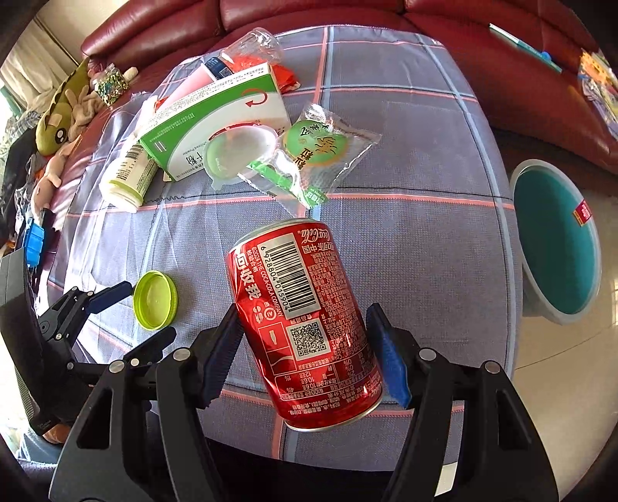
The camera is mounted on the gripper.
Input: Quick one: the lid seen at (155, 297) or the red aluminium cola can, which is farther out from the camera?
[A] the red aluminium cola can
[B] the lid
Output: B
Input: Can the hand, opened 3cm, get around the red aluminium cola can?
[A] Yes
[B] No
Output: B
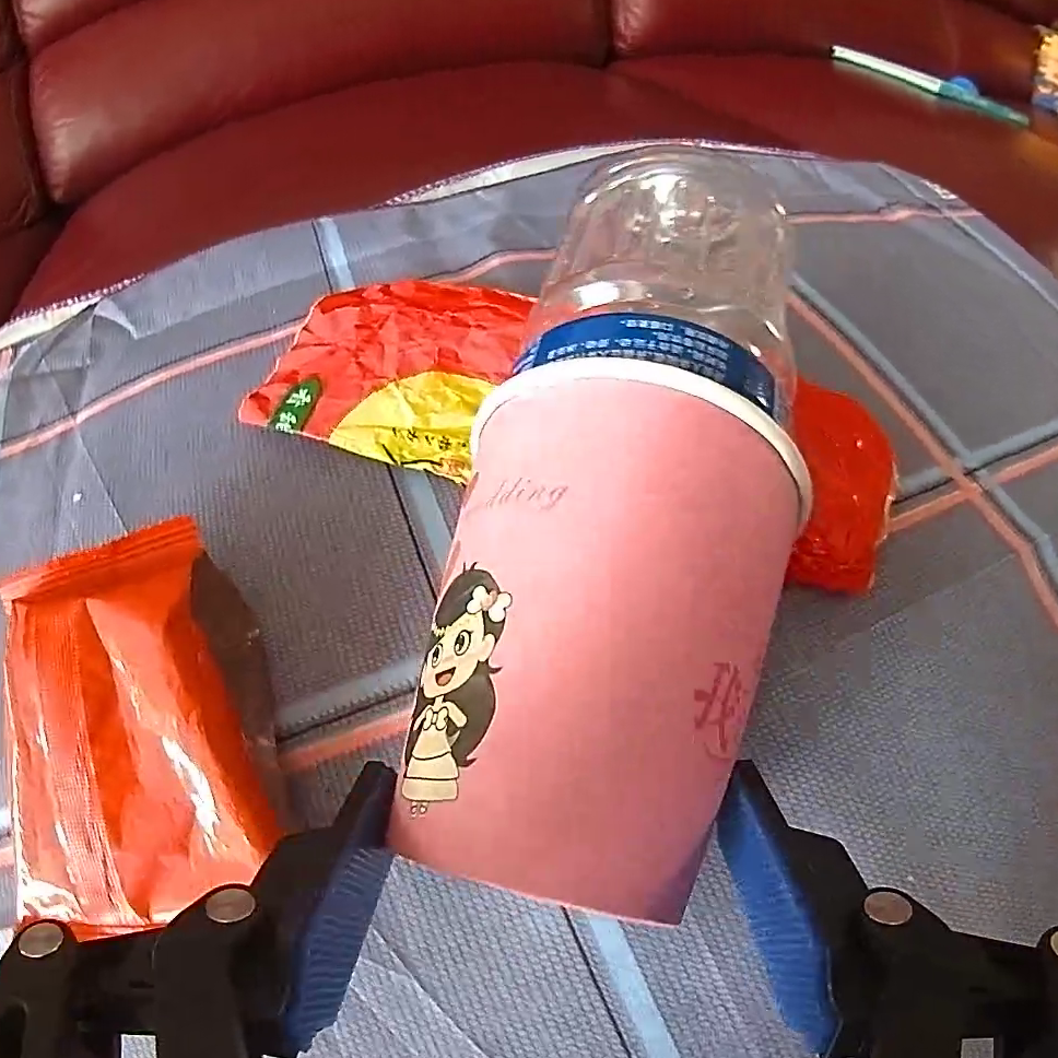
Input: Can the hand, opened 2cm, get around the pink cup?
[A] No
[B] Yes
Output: A
